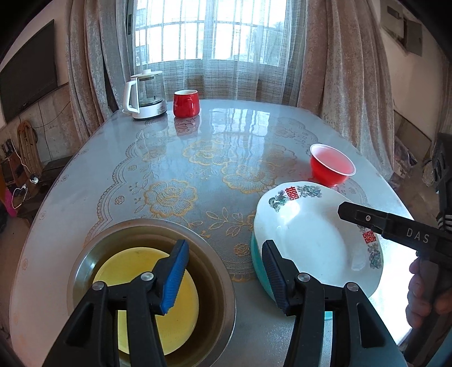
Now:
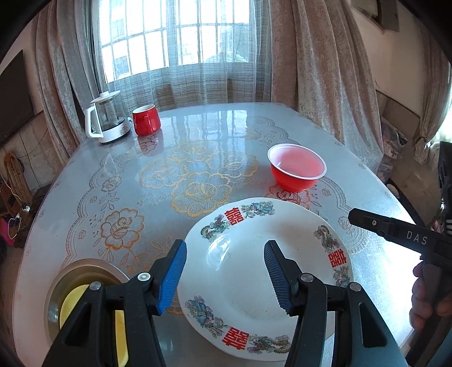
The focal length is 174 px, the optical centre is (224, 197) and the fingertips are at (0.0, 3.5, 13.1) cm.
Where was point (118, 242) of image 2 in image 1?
[167, 210]
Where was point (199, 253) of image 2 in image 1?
[268, 220]
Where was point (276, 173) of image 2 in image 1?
[317, 166]
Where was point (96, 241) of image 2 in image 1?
[138, 207]
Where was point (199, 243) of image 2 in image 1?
[267, 211]
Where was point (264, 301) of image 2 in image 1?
[318, 267]
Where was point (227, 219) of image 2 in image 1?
[287, 195]
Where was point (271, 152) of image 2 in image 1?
[313, 148]
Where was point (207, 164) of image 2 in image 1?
[252, 151]
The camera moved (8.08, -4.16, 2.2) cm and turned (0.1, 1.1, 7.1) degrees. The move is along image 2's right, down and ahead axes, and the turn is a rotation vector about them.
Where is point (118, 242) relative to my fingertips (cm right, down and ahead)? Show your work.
Match in image 1: (167, 210)
Lens distortion: too large to triangulate
Depth by eye ≈ 23.7 cm
Right of the camera ≈ -17.2 cm
Down from the camera ≈ 7.4 cm
Offset = (right, down, depth) − fingertips = (-17.2, 7.4, 23.7) − (0.0, 3.5, 13.1) = (-17.2, 3.9, 10.6) cm
Would the fingertips close on that exact spot? no
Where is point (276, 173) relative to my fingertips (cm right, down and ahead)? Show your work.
Match in image 1: (317, 166)
Lens distortion: too large to triangulate
Depth by eye ≈ 29.4 cm
Right of the camera ≈ 9.1 cm
Down from the camera ≈ -4.1 cm
Offset = (right, down, depth) − fingertips = (9.1, -4.1, 29.4) − (0.0, 3.5, 13.1) = (9.1, -7.6, 16.3) cm
Would the fingertips close on that exact spot? no
